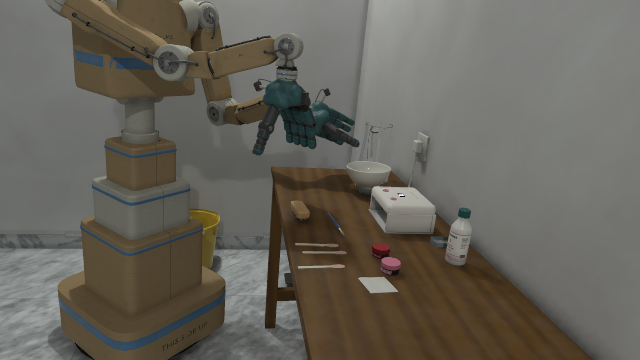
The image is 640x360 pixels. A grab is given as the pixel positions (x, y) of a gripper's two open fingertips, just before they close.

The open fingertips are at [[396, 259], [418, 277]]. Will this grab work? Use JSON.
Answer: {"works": false, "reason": "misses"}

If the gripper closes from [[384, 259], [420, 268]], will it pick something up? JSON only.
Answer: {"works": false, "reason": "misses"}

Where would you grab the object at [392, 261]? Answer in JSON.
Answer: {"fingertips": [[375, 266], [404, 272]]}

